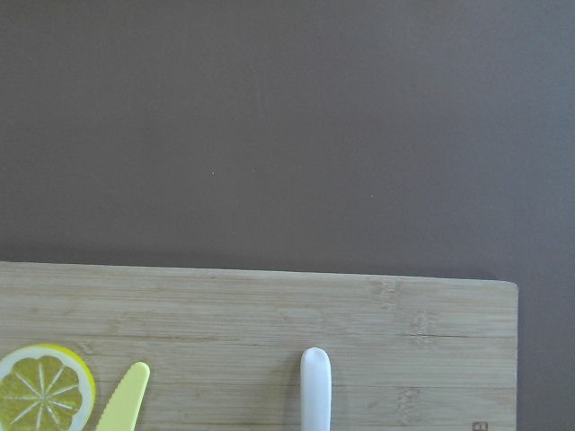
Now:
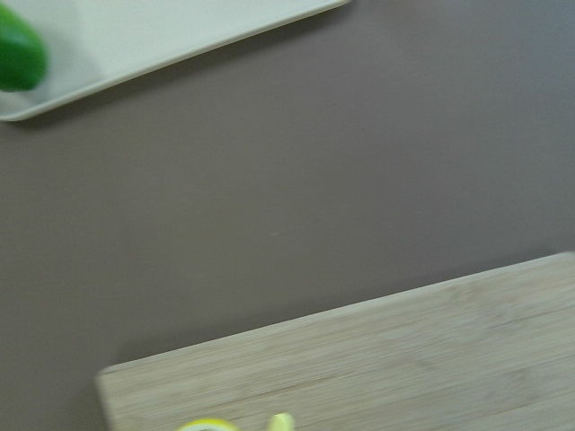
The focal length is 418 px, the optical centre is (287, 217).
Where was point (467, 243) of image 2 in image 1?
[405, 243]
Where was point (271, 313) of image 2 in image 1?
[174, 255]
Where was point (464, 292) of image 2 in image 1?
[384, 290]
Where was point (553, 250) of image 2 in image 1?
[491, 276]
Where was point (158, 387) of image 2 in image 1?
[18, 296]
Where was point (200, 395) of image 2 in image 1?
[63, 318]
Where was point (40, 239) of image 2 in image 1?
out of view
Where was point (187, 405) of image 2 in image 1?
[44, 325]
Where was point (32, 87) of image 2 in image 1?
out of view
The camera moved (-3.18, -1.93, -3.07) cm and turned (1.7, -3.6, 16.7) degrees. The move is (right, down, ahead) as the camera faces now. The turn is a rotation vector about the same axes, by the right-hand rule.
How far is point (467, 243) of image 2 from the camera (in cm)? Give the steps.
Match in image 1: (405, 243)
Lens distortion: small
With the camera's turn undone = (405, 243) rotated by (-1.7, 3.6, -16.7) degrees = (438, 216)
Disparity in x = 438 − 467 = -29 px
Pixels from centre = 438 − 287 = 151 px
Depth = (focal length × move right − pixels from centre × move ahead) / disparity = (418 × (-3.18) − 151 × (-3.07)) / (-29) = (-1329.24 − (-463.57)) / (-29) = -865.67 / (-29) = 29.9 cm
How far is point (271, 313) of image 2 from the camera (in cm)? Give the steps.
Match in image 1: (174, 255)
Lens distortion: small
With the camera's turn undone = (174, 255) rotated by (-1.7, 3.6, -16.7) degrees = (218, 294)
Disparity in x = 218 − 271 = -53 px
Pixels from centre = 218 − 287 = -69 px
Depth = (focal length × move right − pixels from centre × move ahead) / disparity = (418 × (-3.18) − (-69) × (-3.07)) / (-53) = (-1329.24 − 211.83) / (-53) = -1541.07 / (-53) = 29.1 cm
